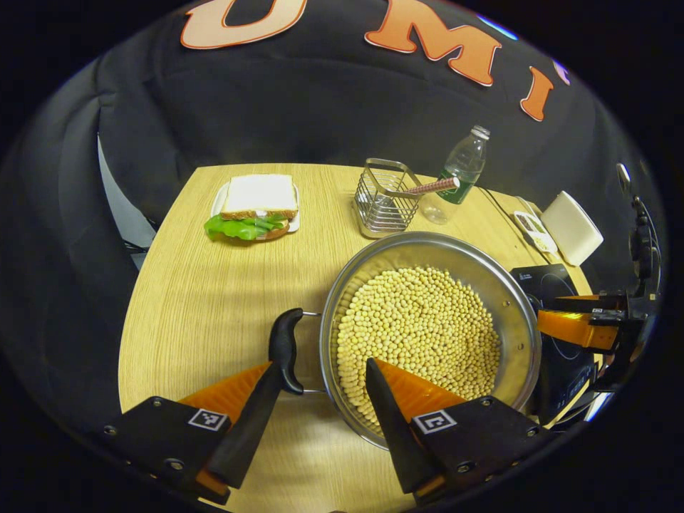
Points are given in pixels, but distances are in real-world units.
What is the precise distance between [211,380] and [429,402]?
19.6 centimetres

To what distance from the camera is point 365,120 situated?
1.458 ft

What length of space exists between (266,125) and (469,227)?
0.52 m

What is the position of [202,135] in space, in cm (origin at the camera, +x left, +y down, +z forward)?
(33.1, -34.5, 40.7)

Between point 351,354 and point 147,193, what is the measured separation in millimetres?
671

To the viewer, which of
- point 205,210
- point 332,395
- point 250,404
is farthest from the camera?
point 205,210

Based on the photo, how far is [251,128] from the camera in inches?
16.75

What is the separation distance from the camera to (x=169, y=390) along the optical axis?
0.458 ft

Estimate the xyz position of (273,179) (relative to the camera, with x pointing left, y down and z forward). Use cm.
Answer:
(10.6, -13.9, 32.8)

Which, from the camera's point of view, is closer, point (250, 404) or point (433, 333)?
point (250, 404)

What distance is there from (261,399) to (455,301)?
0.873ft

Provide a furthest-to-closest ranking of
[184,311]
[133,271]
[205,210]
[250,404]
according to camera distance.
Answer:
[133,271] > [205,210] > [184,311] > [250,404]

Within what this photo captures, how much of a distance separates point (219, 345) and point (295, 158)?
502 millimetres

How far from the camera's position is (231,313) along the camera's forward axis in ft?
0.72

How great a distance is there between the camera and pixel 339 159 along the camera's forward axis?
20.89 inches

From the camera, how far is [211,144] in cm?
43.8

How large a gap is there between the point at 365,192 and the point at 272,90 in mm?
350

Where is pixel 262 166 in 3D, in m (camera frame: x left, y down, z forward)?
(0.170, -0.227, 0.444)

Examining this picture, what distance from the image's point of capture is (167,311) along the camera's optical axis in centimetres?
19.7

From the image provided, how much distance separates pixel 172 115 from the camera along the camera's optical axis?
12.95 inches

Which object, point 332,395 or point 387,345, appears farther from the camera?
point 387,345

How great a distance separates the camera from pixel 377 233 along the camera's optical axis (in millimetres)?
327

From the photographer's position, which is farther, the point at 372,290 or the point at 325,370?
the point at 372,290
